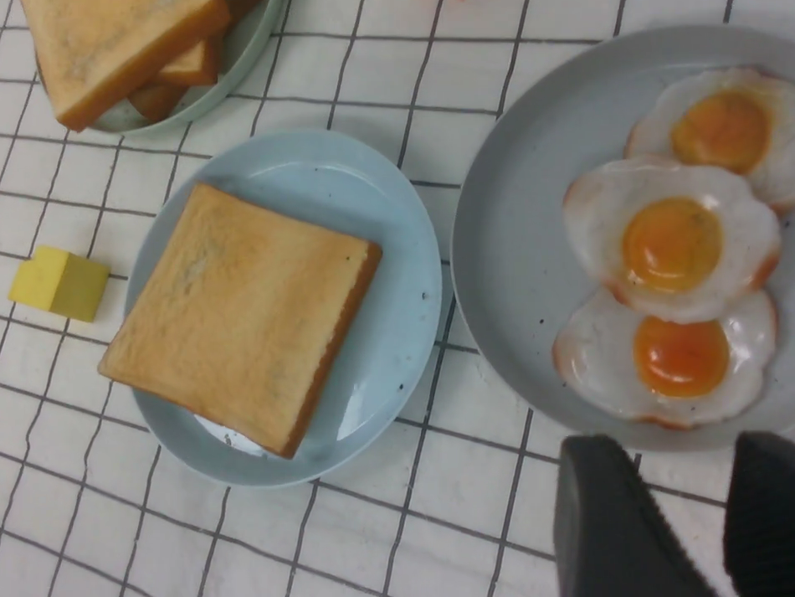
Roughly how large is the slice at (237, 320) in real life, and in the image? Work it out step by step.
True span ≈ 11.2 cm
Edge pixels: (196, 412), (285, 217)
Span in pixels = √((285 − 196)² + (412 − 217)²) = 214 px
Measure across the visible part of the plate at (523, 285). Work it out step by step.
True span ≈ 18.9 cm
Edge pixels: (670, 28), (670, 450)
Span in pixels = 450 − 28 = 422 px
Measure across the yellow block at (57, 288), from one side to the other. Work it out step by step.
True span ≈ 3.5 cm
Edge pixels: (50, 311), (69, 253)
Span in pixels = √((69 − 50)² + (311 − 253)²) = 61 px
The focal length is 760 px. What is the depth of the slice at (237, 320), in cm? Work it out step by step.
Depth = focal length × true span ÷ span in pixels = 760 × 11.2 ÷ 214 = 39.8 cm
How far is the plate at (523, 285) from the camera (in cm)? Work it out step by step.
Depth = focal length × true span ÷ span in pixels = 760 × 18.9 ÷ 422 = 34.0 cm
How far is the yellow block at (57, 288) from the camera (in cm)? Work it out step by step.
Depth = focal length × true span ÷ span in pixels = 760 × 3.5 ÷ 61 = 43.6 cm
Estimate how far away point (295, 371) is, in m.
0.380
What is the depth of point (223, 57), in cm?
45.8
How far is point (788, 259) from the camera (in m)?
0.321
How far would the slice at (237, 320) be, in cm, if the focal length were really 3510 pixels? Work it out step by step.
Depth = focal length × true span ÷ span in pixels = 3510 × 11.2 ÷ 214 = 183.7 cm
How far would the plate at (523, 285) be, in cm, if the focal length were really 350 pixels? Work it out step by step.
Depth = focal length × true span ÷ span in pixels = 350 × 18.9 ÷ 422 = 15.7 cm
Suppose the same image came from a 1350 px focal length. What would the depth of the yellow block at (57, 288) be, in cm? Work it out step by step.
Depth = focal length × true span ÷ span in pixels = 1350 × 3.5 ÷ 61 = 77.5 cm
